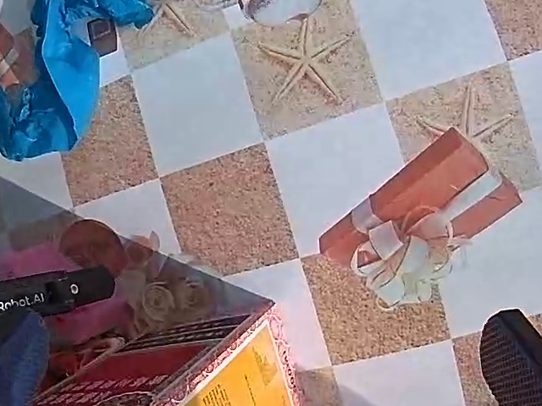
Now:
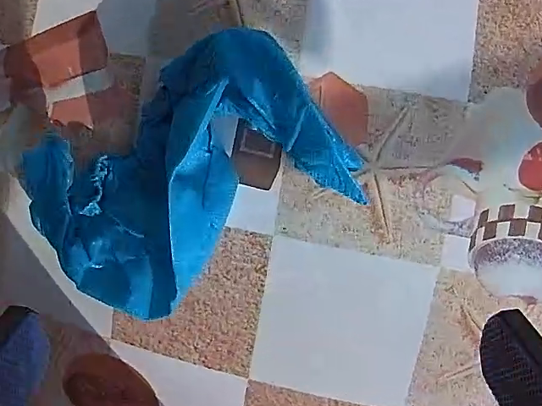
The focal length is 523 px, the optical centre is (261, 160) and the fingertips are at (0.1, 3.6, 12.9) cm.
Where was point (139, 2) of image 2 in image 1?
[18, 0]
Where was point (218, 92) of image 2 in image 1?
[51, 0]
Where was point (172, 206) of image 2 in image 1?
[50, 69]
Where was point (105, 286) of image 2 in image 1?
[40, 146]
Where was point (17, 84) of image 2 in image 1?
out of view
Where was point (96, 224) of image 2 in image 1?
[27, 119]
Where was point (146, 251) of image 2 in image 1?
[55, 113]
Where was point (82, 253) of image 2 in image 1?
[22, 135]
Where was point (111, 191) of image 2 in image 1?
[34, 102]
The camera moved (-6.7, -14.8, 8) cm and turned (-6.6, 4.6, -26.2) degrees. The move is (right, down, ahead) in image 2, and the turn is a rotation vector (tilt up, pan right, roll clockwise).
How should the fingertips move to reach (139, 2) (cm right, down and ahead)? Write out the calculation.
Same point in image 1: (18, 0)
Lens distortion: too large to triangulate
Depth by eye ≈ 21.7 cm
Right of the camera ≈ -5.4 cm
Down from the camera ≈ -6.9 cm
Offset = (right, down, depth) − fingertips = (-5.4, -6.9, 21.7) − (0.1, 3.6, 12.9) = (-5.5, -10.5, 8.8) cm
Would the fingertips close on that exact spot? no
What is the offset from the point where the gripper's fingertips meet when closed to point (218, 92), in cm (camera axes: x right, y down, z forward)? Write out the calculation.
Same point in image 1: (51, 0)
Lens distortion: too large to triangulate
Depth by eye ≈ 17.0 cm
Right of the camera = (x − centre x) × depth ÷ focal length = (218 − 261) × 17.0 ÷ 523 = -1.4 cm
Down from the camera = (y − centre y) × depth ÷ focal length = (92 − 160) × 17.0 ÷ 523 = -2.2 cm
Offset = (right, down, depth) − fingertips = (-1.4, -2.2, 17.0) − (0.1, 3.6, 12.9) = (-1.5, -5.8, 4.1) cm
Would the fingertips close on that exact spot? no
